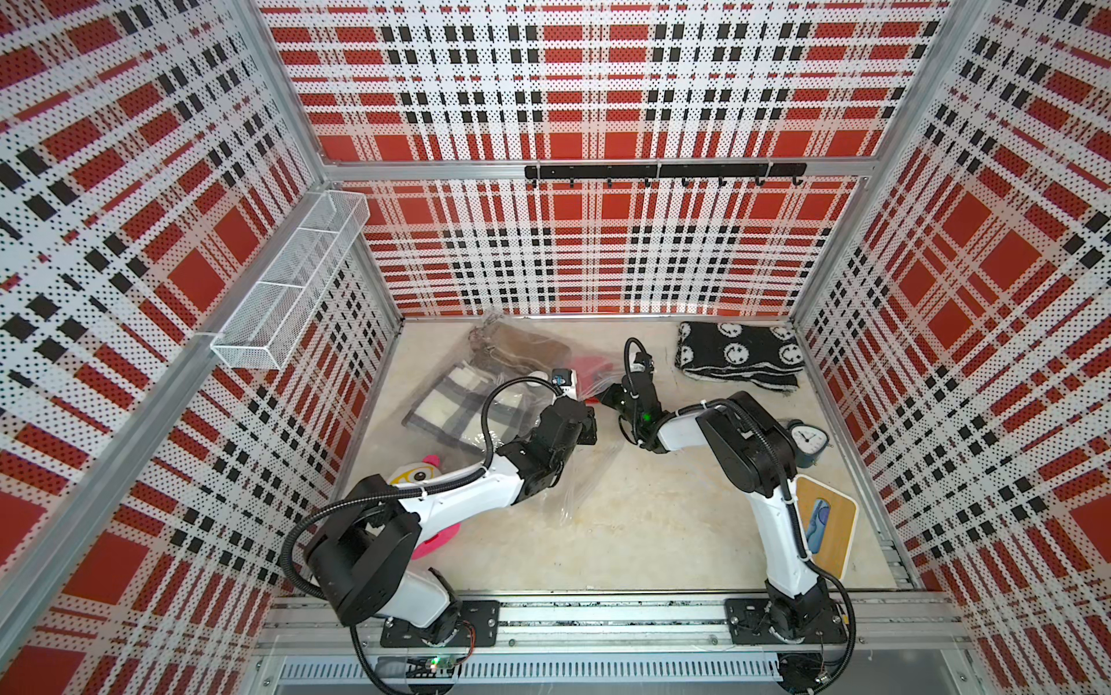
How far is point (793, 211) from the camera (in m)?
1.015
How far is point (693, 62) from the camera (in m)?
0.775
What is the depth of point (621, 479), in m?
0.929
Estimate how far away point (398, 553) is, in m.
0.425
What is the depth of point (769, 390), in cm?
106.6
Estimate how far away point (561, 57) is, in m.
0.768
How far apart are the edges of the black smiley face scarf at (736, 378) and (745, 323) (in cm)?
16.5
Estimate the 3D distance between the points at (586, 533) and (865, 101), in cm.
101.6
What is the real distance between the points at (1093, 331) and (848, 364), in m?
0.507
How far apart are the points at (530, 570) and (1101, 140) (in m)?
1.061
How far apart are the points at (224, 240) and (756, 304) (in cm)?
122.2
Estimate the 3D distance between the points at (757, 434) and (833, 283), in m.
0.712
